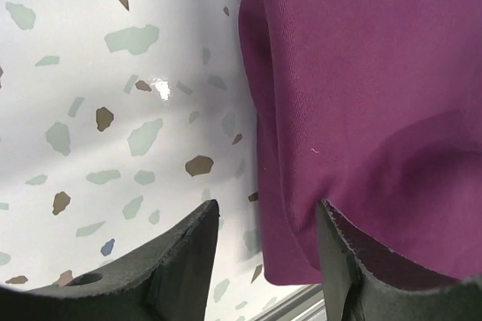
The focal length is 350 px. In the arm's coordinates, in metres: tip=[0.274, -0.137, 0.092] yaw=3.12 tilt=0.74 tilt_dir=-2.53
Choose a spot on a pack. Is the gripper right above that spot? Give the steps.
Pack: pixel (396, 90)
Going straight down, the gripper lands at: (190, 140)
Error right in the picture ≈ 0.108 m
Error up in the picture ≈ 0.028 m
Picture right, in the arm's axes = (cos(yaw), sin(yaw)) = (cos(3.12), sin(3.12)) = (-1.000, 0.022)
Picture up, in the arm's axes = (-sin(yaw), cos(yaw)) = (-0.022, -1.000)
Move = error right × picture right + error up × picture up = 0.108 × (-1.000, 0.022) + 0.028 × (-0.022, -1.000) = (-0.109, -0.026) m
New position = tip + move = (0.274, -0.137) + (-0.109, -0.026) = (0.165, -0.163) m
Distance to move = √((-0.109)² + (-0.026)²) = 0.112 m
Lined up (within 0.02 m)? 0.112 ≥ 0.02, so no
